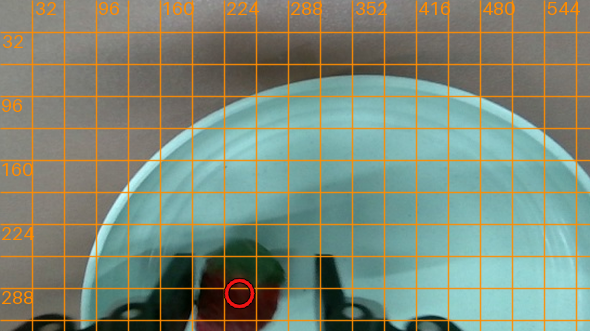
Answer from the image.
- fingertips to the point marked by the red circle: 2.6 cm
